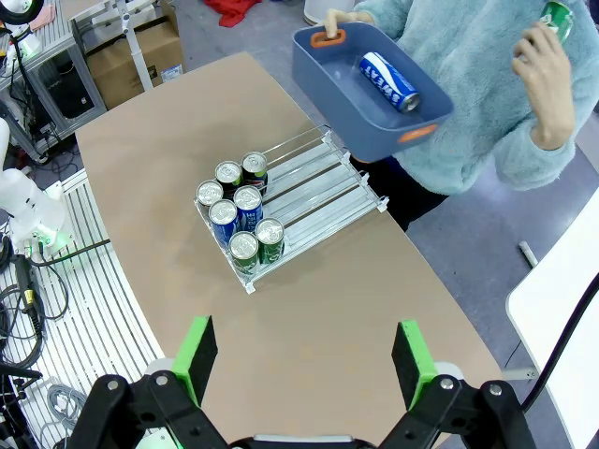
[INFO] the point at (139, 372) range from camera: 28 in.
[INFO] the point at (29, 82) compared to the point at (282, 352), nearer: The point at (282, 352).
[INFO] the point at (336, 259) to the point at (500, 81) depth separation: 9 in.
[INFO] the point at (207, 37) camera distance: 87 in.
